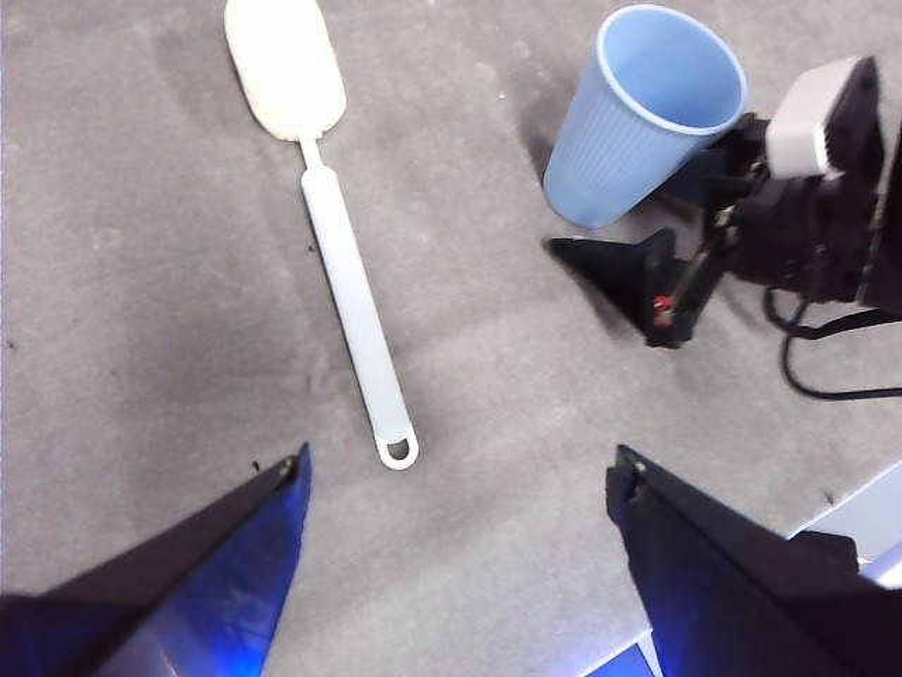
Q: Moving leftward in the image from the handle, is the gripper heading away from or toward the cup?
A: Away from
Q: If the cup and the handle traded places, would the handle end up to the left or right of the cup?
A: Right
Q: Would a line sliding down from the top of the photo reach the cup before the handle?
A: Yes
